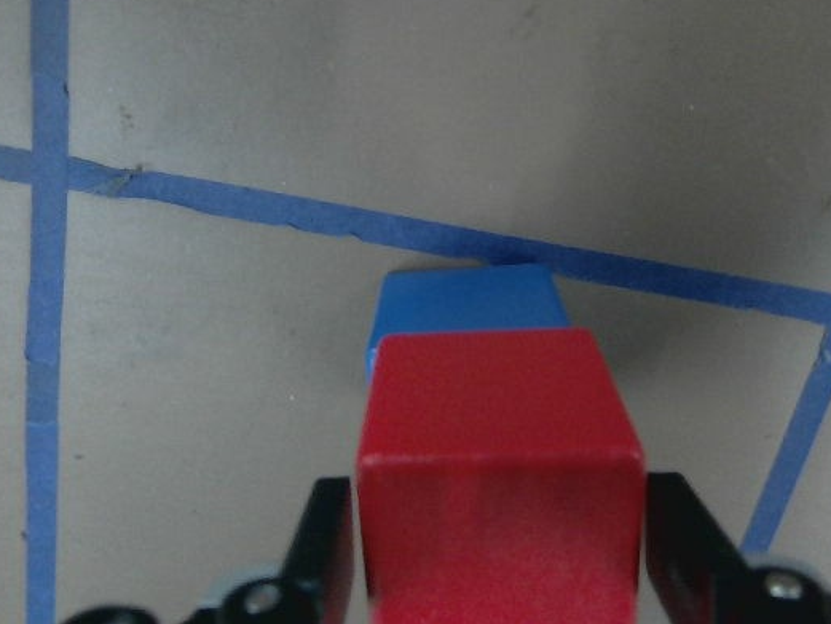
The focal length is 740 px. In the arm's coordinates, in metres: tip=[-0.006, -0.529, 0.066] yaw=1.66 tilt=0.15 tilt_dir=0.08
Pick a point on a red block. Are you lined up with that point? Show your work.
Red block: at (500, 460)
Going straight down, the gripper lands at: (496, 511)
Gap right in the image ≈ -0.001 m
Gap up in the image ≈ 0.030 m
Image right, in the arm's axes = (cos(yaw), sin(yaw)) = (cos(1.66), sin(1.66)) = (-0.089, 0.996)
Image up, in the arm's axes = (-sin(yaw), cos(yaw)) = (-0.996, -0.089)
Move = gap right * image right + gap up * image up = -0.001 * (-0.089, 0.996) + 0.030 * (-0.996, -0.089) = (-0.030, -0.004) m
Goal = tip + move = (-0.006, -0.529) + (-0.030, -0.004) = (-0.036, -0.533) m
Distance to move = sqrt((-0.030)^2 + (-0.004)^2) = 0.030 m
Lined up (within 0.02 m)? 0.030 >= 0.02, so no
